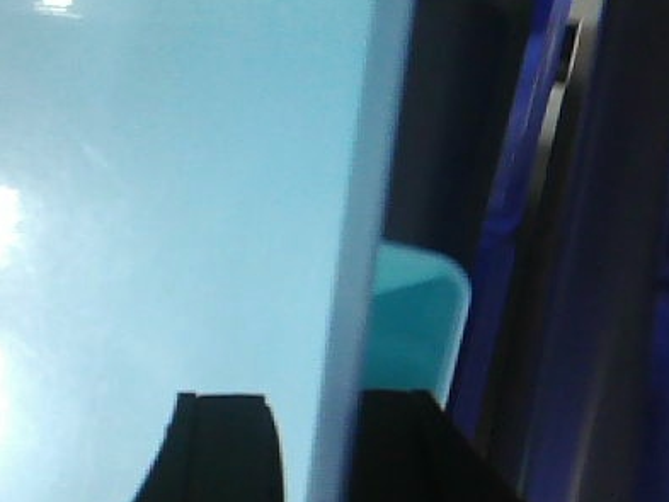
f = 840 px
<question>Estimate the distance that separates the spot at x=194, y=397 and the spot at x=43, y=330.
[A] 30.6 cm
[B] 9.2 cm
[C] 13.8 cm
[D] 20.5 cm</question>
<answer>B</answer>
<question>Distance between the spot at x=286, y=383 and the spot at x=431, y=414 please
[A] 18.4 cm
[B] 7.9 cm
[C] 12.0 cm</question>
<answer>B</answer>
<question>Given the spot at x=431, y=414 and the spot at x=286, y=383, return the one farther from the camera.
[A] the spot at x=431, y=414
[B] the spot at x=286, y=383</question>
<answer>B</answer>
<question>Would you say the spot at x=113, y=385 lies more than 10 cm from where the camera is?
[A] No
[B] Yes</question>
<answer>B</answer>
